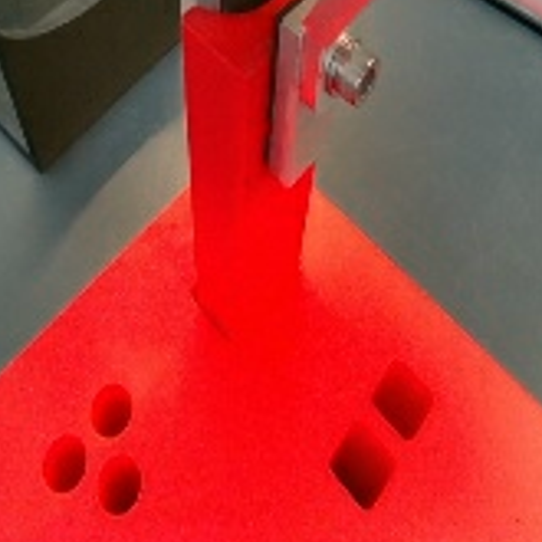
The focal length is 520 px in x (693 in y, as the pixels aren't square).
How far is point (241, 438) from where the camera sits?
0.592 ft

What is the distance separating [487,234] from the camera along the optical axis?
0.290 m

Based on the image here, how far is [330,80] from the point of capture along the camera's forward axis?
114 mm

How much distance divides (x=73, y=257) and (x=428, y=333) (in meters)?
0.174

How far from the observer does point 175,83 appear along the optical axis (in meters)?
0.318

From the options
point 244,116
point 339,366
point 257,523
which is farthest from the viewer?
point 339,366

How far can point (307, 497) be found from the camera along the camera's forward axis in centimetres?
17.3

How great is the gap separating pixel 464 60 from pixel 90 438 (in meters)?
0.299

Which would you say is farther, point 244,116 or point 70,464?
point 70,464

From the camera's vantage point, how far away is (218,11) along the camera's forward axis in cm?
12.3

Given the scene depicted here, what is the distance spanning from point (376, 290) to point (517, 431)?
6.1 centimetres

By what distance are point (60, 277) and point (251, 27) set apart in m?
0.175

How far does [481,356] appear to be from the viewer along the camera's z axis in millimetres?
201

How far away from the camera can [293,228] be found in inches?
6.96

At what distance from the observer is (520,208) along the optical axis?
0.299 m

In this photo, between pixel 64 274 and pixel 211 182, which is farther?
pixel 64 274

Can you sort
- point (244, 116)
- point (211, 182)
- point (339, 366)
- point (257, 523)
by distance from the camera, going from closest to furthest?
point (244, 116)
point (211, 182)
point (257, 523)
point (339, 366)

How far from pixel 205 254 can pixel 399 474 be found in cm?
8.6

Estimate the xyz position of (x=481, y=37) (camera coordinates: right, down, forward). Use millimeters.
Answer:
(146, -122, 360)

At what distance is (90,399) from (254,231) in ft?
0.252

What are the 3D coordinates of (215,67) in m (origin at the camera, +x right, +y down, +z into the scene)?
(-0.013, -0.037, 0.121)

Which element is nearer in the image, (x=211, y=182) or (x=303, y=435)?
(x=211, y=182)

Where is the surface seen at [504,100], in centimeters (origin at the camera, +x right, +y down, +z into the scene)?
(14.9, -8.2, 33.5)
